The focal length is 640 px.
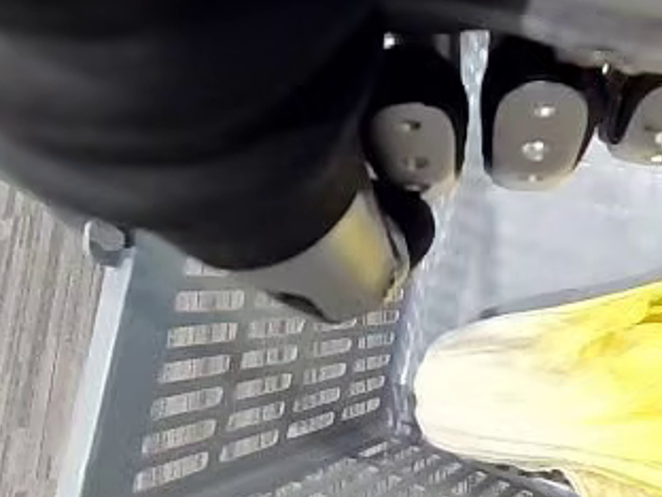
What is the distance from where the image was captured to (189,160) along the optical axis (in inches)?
2.64

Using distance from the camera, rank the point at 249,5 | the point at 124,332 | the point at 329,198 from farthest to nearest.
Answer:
the point at 124,332 → the point at 329,198 → the point at 249,5

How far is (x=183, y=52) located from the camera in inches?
2.20

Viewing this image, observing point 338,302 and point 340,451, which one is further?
point 340,451

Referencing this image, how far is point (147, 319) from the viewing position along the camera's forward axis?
0.273m

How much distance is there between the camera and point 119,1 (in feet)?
0.170

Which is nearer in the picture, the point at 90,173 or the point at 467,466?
the point at 90,173

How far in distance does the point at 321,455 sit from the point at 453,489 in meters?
0.069

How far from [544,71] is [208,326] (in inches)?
9.26

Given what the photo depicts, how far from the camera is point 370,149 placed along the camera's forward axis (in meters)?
0.099

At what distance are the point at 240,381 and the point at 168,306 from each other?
5.5 centimetres

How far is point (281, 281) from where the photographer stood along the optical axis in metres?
0.101

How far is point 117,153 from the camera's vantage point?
65 millimetres

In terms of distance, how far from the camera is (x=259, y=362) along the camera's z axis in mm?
317

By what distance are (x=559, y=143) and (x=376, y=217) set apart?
0.031m

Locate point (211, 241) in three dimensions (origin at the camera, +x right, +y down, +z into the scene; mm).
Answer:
(-15, -1, 82)

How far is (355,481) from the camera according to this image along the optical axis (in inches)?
12.70

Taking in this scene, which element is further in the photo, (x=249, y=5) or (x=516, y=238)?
(x=516, y=238)

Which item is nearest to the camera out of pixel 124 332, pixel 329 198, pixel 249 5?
pixel 249 5

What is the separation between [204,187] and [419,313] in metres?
0.332

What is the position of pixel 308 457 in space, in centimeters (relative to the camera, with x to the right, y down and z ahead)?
(-1.0, 10.6, 33.5)

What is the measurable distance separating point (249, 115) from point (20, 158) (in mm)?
23

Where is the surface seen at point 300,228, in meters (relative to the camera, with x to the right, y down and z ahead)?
(-0.004, -0.003, 0.085)
